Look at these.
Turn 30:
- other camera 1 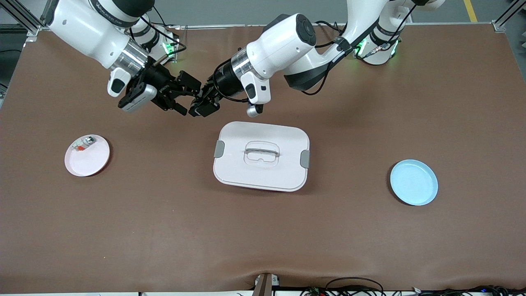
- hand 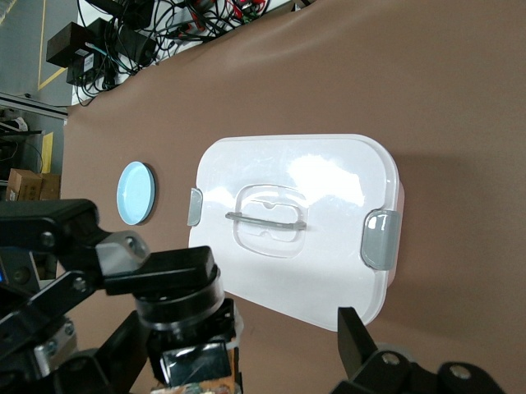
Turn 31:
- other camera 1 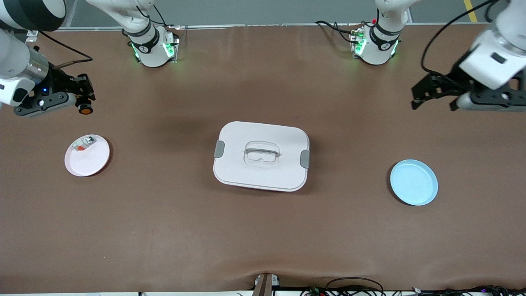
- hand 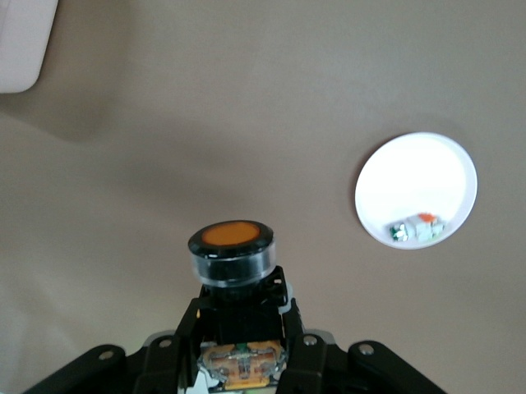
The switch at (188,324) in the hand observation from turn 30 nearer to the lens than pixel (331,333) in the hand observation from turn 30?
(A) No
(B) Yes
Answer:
(B)
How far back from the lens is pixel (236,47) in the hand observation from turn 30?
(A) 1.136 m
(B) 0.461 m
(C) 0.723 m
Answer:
(C)
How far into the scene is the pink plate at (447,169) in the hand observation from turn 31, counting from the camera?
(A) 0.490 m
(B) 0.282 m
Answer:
(A)
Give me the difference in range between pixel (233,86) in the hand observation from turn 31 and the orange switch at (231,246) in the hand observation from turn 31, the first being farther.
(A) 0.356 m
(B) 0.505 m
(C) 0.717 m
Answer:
(A)
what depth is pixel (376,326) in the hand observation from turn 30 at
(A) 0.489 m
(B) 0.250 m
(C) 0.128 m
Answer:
(A)
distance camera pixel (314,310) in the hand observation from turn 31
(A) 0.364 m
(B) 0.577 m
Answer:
(B)
